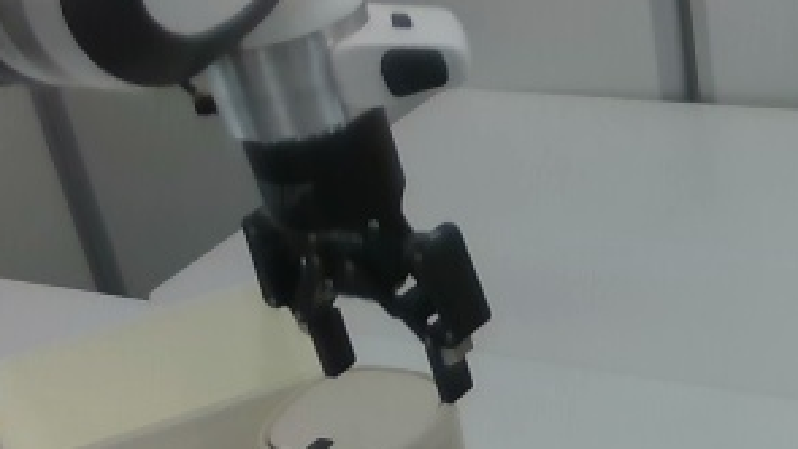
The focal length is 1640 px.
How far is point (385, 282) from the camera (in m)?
0.872
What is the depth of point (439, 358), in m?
0.889
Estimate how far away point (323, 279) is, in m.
0.902
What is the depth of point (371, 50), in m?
0.802
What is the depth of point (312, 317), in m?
0.936
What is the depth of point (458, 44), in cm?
81.2
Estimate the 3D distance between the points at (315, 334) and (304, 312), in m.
0.015
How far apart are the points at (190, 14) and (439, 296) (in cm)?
19.9
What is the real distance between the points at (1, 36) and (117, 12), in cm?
6.8
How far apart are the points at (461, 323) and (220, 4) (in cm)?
21.1
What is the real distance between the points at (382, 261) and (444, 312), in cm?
4.4
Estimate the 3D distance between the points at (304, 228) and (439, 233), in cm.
6.9
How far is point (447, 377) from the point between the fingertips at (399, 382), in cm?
5.2
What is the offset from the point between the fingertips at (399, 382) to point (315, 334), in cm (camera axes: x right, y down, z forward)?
-4.8, -2.8, 0.1
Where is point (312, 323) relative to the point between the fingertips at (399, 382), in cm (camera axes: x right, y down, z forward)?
-5.0, -3.4, 0.3
